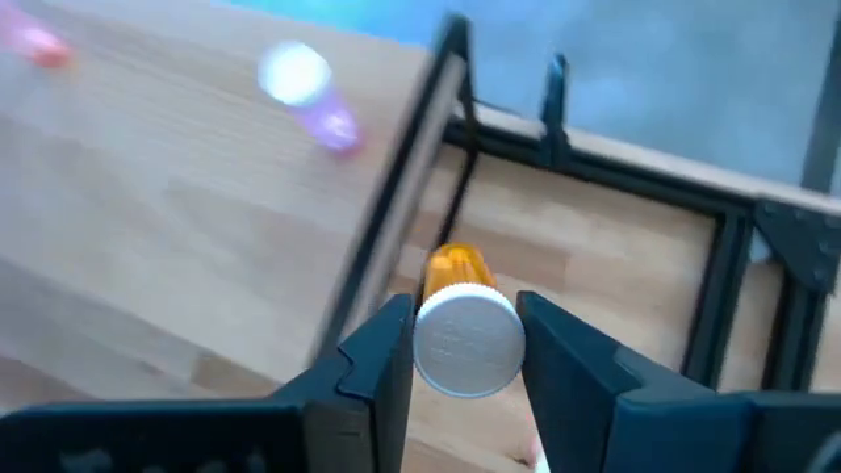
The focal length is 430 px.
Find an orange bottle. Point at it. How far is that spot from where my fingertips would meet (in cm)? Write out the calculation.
Where the fingertips would meet: at (469, 309), depth ≈ 10.9 cm
Orange bottle: at (459, 329), depth ≈ 9.4 cm
Forward = object depth - fingertip depth = 9.4 - 10.9 = -1.5 cm
Right of the fingertips ≈ -0.4 cm
Down from the fingertips ≈ 0.2 cm
Total distance = sqrt(forward^2 + right^2 + down^2) = sqrt((-1.5)^2 + (-0.4)^2 + 0.2^2) = 1.6 cm
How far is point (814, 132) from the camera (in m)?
0.374
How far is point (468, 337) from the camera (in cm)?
9.5
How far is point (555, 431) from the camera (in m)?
0.080
